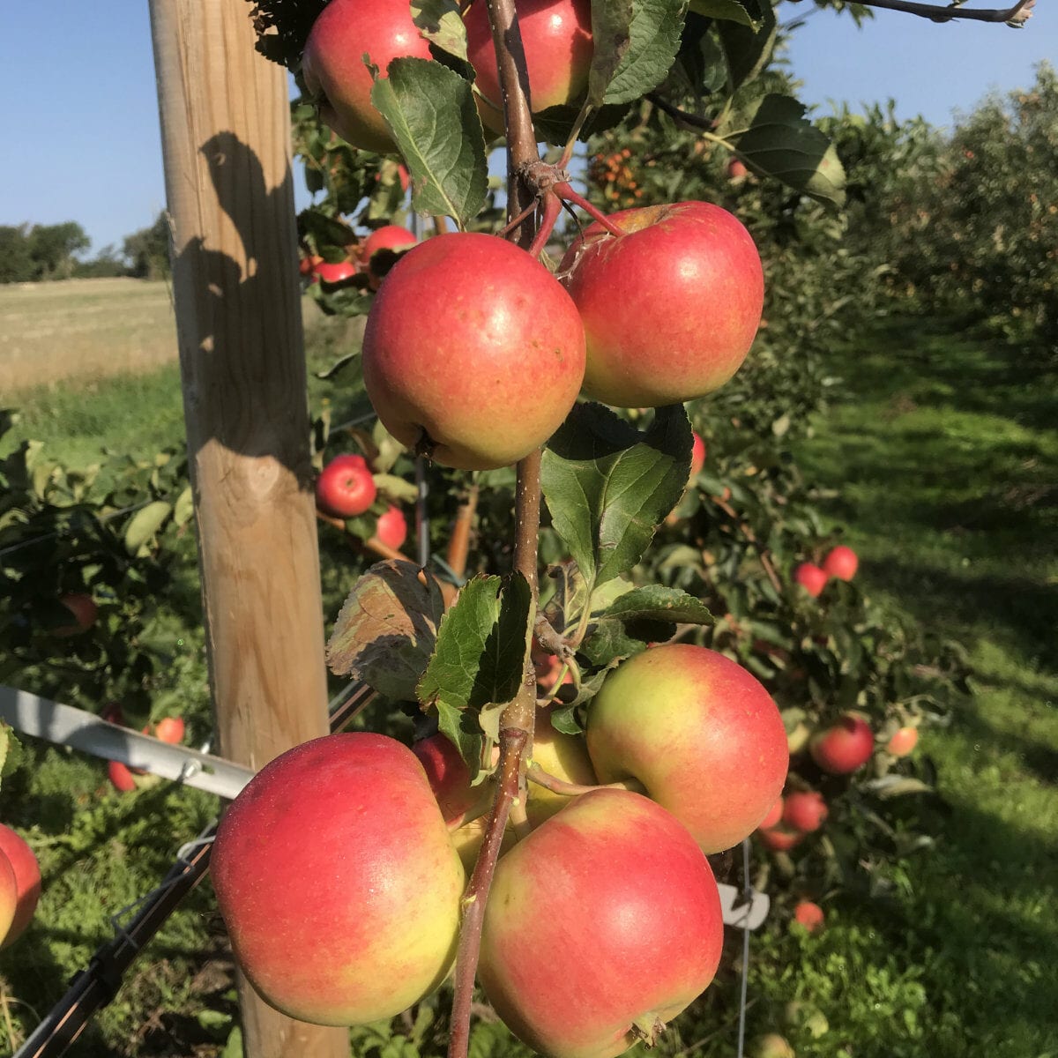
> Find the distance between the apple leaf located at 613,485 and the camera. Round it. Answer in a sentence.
The camera is 46 centimetres from the apple leaf located at 613,485.
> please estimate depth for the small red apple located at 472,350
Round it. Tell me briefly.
36 centimetres from the camera.
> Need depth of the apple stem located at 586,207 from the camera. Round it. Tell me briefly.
Around 38 centimetres.
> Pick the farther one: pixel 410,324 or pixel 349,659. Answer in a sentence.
Pixel 349,659 is the more distant one.
